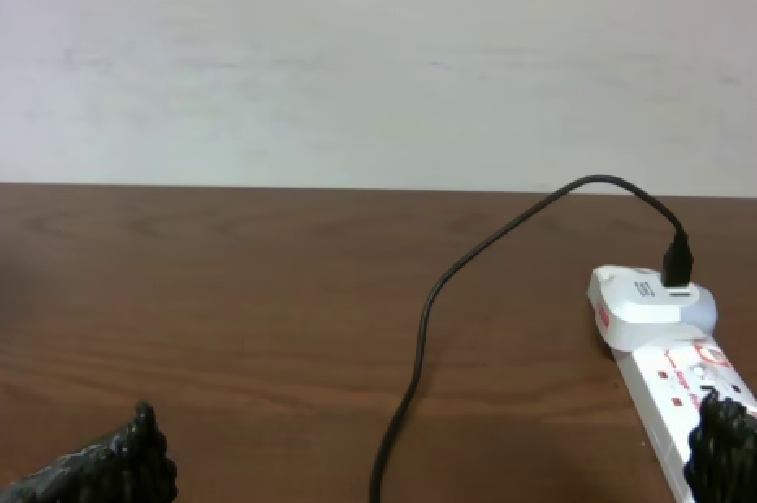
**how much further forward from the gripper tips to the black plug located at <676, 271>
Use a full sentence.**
In the pointing direction, the distance still to close between the jaws and the black plug located at <676, 271> is 0.233 m.

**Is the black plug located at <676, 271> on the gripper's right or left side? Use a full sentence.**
To center on the black plug located at <676, 271>, the arm must translate right.

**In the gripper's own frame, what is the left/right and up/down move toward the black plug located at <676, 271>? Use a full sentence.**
In the end effector's frame, pointing the fingers straight at the black plug located at <676, 271> calls for a shift of 0.161 m right and 0.067 m down.

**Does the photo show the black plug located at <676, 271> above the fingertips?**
Yes.

